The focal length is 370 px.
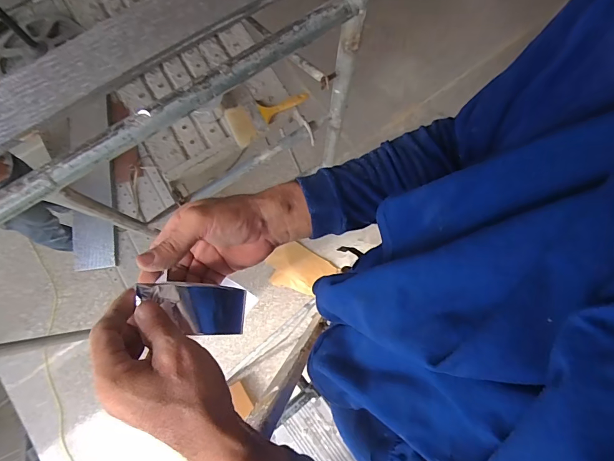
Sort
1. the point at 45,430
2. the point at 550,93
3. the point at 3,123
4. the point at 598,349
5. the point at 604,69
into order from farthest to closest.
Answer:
the point at 45,430 > the point at 3,123 > the point at 550,93 > the point at 604,69 > the point at 598,349

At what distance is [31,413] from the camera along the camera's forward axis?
2001mm

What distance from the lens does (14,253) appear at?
2085 mm

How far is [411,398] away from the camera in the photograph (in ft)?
0.744

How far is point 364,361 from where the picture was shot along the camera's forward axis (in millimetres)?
276

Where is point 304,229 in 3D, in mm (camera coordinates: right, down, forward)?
(-2, -1, 382)

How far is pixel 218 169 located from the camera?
3.238ft

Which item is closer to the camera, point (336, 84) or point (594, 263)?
point (594, 263)

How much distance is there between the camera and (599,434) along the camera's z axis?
0.401 feet

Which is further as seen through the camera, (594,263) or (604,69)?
(604,69)

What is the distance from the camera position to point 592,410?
124 mm

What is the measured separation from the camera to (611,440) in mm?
121

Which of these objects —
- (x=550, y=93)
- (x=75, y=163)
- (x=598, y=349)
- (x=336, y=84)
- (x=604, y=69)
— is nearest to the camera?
(x=598, y=349)

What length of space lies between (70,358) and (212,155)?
1767 millimetres

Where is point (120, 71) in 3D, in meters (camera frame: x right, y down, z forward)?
(-0.482, -0.411, 0.950)

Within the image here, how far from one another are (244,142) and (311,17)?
41.7 centimetres

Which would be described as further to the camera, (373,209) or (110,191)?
(110,191)

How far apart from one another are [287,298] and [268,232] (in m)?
1.840

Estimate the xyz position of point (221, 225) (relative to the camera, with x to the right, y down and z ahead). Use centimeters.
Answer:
(-7.8, -0.5, 33.5)

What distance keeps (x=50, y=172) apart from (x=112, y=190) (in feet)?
4.062

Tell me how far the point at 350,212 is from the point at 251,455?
23.2cm

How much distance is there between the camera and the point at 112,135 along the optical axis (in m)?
0.546

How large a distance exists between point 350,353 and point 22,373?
241.2cm
